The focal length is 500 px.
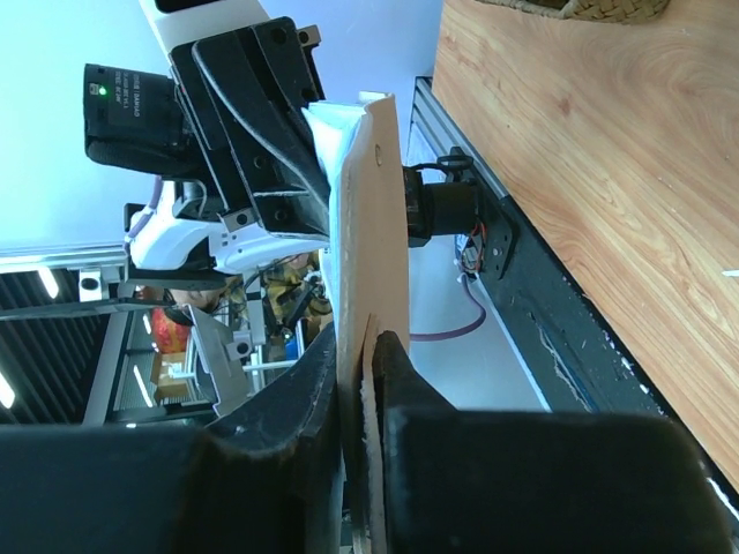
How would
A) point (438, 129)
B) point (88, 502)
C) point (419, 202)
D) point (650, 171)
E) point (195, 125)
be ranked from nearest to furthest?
point (88, 502) → point (195, 125) → point (650, 171) → point (419, 202) → point (438, 129)

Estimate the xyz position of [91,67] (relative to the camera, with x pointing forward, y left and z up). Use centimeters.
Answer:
(29.4, 16.4, 12.4)

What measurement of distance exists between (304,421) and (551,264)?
0.415m

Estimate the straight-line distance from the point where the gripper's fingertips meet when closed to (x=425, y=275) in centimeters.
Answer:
70.3

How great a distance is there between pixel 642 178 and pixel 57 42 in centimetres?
72.8

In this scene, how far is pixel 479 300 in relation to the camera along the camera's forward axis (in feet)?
2.024

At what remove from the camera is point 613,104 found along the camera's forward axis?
1.151ft

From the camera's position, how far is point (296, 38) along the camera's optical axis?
24.3 cm

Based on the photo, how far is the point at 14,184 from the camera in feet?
2.575

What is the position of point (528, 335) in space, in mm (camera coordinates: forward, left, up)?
(500, -162, -59)

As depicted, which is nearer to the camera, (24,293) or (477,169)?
(477,169)

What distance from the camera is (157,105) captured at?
0.304m

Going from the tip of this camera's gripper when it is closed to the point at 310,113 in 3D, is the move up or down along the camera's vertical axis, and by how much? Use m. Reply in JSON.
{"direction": "up", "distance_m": 0.092}

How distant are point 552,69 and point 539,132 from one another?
54 mm

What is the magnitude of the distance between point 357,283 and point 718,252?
0.259 metres

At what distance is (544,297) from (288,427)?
433mm

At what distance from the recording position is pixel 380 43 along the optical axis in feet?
2.430

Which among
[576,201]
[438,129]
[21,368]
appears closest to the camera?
[576,201]

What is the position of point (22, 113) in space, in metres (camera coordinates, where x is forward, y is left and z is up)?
(0.715, 0.496, 0.234)

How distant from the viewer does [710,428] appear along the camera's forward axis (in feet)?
0.954

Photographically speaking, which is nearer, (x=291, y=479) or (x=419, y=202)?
(x=291, y=479)

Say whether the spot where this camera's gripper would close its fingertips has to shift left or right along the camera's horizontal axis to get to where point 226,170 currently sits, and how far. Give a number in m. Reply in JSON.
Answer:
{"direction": "left", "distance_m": 0.074}

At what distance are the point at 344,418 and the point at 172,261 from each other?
512 mm

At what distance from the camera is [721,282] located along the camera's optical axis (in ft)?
0.906

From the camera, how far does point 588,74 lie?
1.231 feet

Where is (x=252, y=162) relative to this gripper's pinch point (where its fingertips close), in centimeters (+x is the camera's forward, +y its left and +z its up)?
(10.2, 5.7, 7.5)

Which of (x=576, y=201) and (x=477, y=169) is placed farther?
(x=477, y=169)
